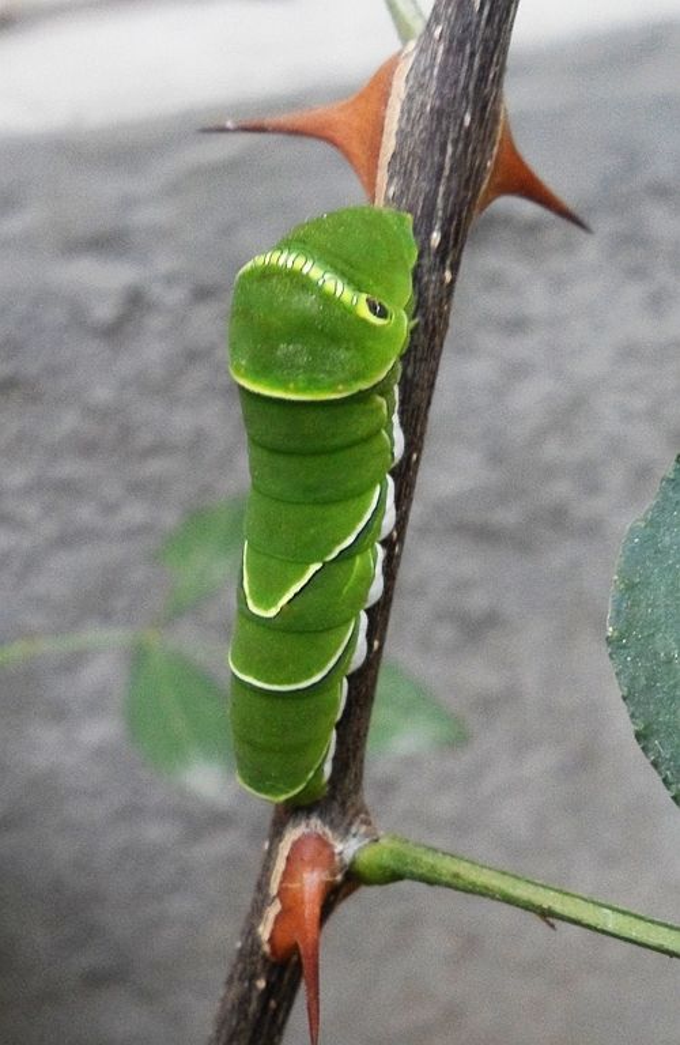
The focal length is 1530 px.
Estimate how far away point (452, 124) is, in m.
0.086
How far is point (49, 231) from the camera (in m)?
0.184
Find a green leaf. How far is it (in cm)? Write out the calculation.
Location: (180, 719)
Endpoints: (140, 641), (219, 796)
Span in the image = √((219 - 140)² + (796 - 641)²) = 174 px
Real span ≈ 1.6 cm
Distance from the camera = focal length × real span / span in the image = 1530 × 1.6 / 174 = 14.1 cm
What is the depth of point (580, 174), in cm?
19.1
